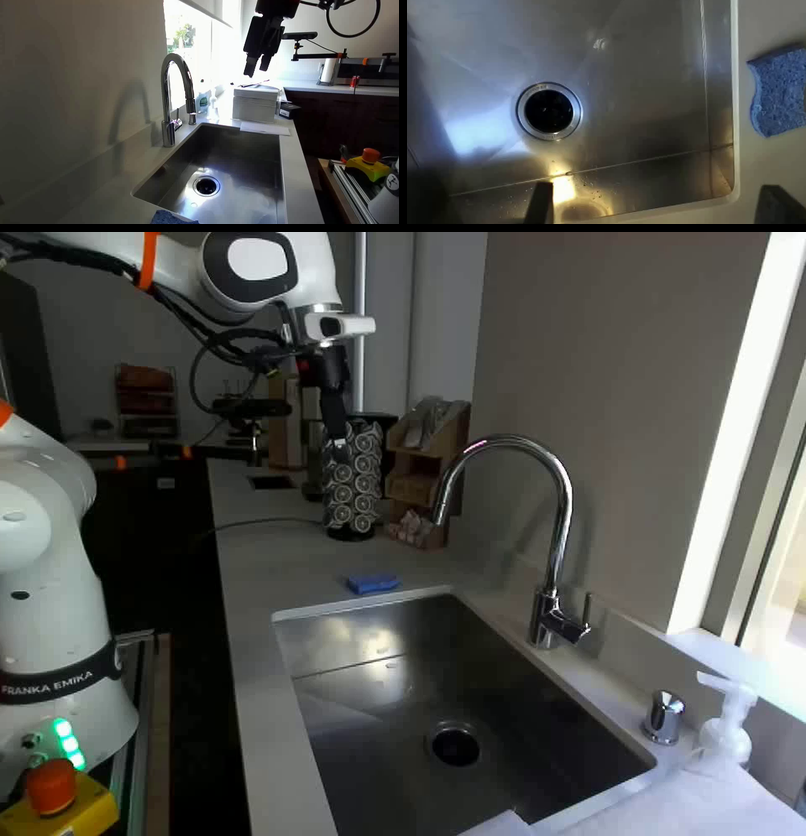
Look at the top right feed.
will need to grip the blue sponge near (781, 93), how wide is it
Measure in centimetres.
Close to 6.2cm.

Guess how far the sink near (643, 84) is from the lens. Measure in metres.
Close to 0.668m.

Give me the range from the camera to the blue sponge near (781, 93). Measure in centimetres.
It's about 47.4cm away.

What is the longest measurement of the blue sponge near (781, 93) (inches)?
4.4in, roughly.

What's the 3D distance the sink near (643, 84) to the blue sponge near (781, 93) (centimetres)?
I'd say 24.6cm.

